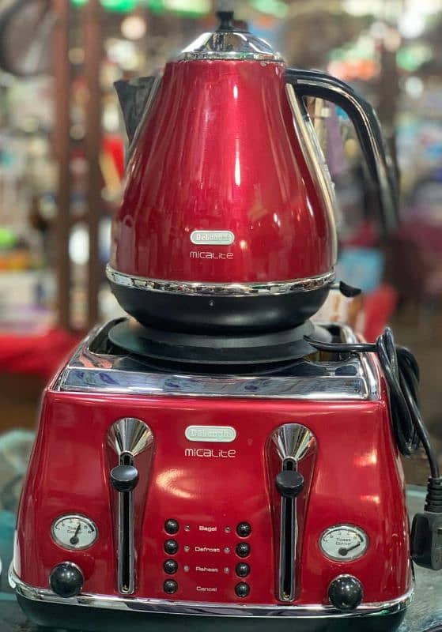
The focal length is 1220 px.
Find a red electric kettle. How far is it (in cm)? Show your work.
Location: (231, 190)
Edge pixels: (205, 330), (259, 39)
Apparent span = √((259 − 205)² + (330 − 39)²) = 296 px
True span ≈ 21.0 cm
Depth = focal length × true span ÷ apparent span = 1220 × 21.0 ÷ 296 = 86.6 cm
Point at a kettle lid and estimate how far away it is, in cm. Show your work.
Location: (229, 44)
Edge pixels: (184, 48), (278, 53)
Apparent span = √((278 − 184)² + (53 − 48)²) = 94 px
True span ≈ 6.7 cm
Depth = focal length × true span ÷ apparent span = 1220 × 6.7 ÷ 94 = 87.0 cm
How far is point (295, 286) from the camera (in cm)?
86.3
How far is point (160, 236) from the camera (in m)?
0.856
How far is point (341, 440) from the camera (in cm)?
82.2
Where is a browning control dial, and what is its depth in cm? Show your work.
Location: (344, 543)
Edge pixels: (319, 543), (368, 542)
Apparent span = √((368 − 319)² + (543 − 542)²) = 49 px
True span ≈ 3.3 cm
Depth = focal length × true span ÷ apparent span = 1220 × 3.3 ÷ 49 = 82.2 cm
